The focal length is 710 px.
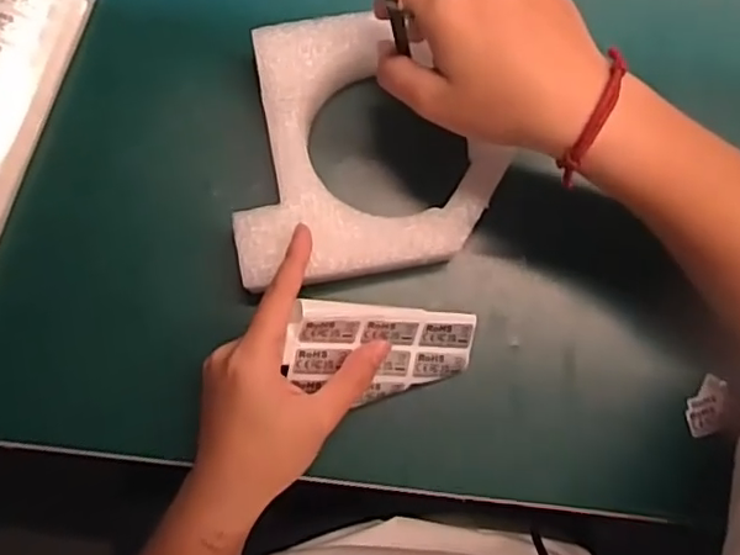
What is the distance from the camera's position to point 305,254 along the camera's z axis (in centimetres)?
38.3

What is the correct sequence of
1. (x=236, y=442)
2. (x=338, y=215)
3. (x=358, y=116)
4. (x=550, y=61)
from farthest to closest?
(x=358, y=116) > (x=338, y=215) > (x=236, y=442) > (x=550, y=61)

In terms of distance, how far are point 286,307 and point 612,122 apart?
18.1 cm

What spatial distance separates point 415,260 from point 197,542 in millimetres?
189

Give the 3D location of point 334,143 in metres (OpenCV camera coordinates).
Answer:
(-0.022, -0.083, 0.441)

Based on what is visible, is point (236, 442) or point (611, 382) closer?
point (236, 442)

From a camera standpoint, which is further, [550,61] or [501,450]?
[501,450]

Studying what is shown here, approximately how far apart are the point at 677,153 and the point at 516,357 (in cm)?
15.6

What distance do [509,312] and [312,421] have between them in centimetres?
14.0

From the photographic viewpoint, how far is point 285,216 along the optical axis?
39.6 centimetres

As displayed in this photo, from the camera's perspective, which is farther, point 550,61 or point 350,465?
point 350,465

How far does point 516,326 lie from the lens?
0.429m

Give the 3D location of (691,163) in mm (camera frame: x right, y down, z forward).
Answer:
(147, -52, 325)

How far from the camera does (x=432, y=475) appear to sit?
42.5 centimetres

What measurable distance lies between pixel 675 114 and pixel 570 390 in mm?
175

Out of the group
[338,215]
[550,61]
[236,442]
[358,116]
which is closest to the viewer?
[550,61]

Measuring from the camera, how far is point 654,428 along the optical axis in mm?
422

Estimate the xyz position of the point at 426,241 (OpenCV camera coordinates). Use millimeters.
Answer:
(31, -20, 397)

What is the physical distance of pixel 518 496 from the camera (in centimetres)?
42.4

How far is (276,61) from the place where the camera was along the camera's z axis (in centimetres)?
40.7

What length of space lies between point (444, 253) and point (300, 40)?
0.148 m

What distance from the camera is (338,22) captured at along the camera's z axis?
1.347ft

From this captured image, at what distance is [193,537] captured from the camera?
0.373 metres
